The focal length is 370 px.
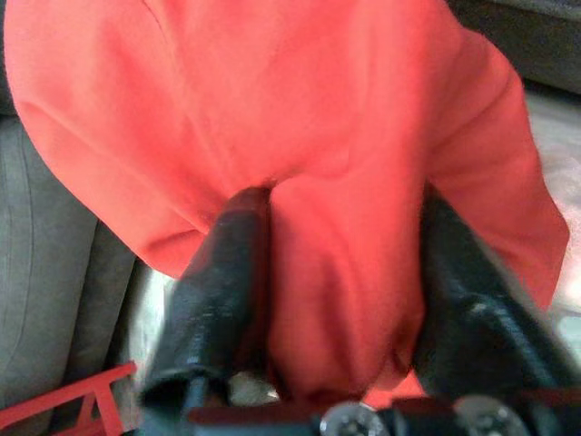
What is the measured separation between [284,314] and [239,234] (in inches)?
0.65

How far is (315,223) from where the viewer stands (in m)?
0.07

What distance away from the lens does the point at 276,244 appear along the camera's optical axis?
0.238 ft

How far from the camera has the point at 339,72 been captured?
0.253 feet

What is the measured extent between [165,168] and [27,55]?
5.7 centimetres

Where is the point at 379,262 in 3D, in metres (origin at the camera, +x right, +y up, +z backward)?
(0.015, -0.009, -0.060)

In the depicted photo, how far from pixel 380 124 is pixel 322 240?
2.5cm

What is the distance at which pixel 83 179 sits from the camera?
116 millimetres

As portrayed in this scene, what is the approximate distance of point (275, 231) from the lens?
0.07 m

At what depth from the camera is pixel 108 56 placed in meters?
0.09

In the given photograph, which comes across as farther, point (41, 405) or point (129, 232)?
point (41, 405)

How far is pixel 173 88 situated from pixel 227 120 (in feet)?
0.05

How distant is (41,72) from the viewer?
10.5 cm

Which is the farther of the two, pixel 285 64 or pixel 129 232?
pixel 129 232

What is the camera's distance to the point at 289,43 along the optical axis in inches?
3.12

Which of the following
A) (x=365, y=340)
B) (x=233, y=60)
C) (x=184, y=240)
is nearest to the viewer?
(x=365, y=340)

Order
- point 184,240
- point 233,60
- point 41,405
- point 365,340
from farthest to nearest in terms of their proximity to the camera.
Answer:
point 41,405 > point 184,240 > point 233,60 > point 365,340

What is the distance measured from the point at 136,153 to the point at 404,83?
6.9 cm

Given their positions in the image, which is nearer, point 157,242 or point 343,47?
point 343,47

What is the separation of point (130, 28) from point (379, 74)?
62 millimetres

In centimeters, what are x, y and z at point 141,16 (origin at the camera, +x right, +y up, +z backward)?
(-3.5, 4.7, -8.8)

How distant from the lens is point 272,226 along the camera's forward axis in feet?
0.25

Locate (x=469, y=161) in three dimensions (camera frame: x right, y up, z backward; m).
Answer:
(0.055, 0.015, -0.107)
